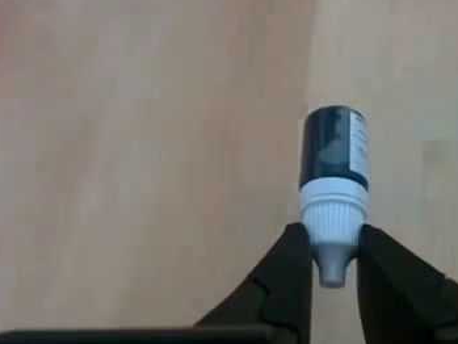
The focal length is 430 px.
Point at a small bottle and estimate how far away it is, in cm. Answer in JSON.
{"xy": [335, 141], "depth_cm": 11.2}
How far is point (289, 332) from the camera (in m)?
0.058
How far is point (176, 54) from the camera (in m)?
0.187
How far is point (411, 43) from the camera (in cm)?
19.4
